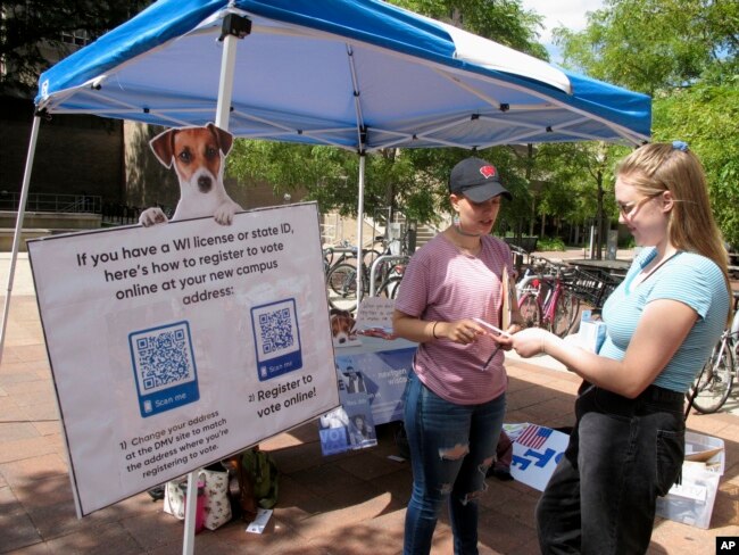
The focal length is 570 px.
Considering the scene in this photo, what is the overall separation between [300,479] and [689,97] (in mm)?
7041

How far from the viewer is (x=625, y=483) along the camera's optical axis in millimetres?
1713

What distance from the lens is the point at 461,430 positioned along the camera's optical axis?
218 cm

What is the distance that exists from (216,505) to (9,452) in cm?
176

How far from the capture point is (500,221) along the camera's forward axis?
1280 centimetres

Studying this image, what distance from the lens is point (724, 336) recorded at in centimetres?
529

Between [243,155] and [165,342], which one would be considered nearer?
[165,342]

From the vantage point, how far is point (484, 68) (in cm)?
242

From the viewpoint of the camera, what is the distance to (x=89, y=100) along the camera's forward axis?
450 cm

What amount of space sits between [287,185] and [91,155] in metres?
21.7

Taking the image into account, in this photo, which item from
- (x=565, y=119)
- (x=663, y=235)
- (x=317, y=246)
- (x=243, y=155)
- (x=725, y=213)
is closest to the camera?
(x=663, y=235)

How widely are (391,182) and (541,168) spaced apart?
20.6 feet

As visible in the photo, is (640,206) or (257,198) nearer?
(640,206)

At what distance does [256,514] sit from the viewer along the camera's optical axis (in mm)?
3084

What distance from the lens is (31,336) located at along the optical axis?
22.7ft

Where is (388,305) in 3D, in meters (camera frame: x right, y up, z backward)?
(0.15, -0.22, -4.46)

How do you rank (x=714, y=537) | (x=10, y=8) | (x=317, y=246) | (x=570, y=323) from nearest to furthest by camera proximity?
(x=317, y=246), (x=714, y=537), (x=570, y=323), (x=10, y=8)

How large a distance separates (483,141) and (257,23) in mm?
3749

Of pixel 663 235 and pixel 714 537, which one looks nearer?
pixel 663 235

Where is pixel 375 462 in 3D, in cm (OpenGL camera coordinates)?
(4, -124, -384)

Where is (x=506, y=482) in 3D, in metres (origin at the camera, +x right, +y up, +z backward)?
(0.87, -1.30, -3.61)

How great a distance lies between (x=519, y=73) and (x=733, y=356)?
4210 millimetres

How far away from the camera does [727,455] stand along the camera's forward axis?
416 centimetres
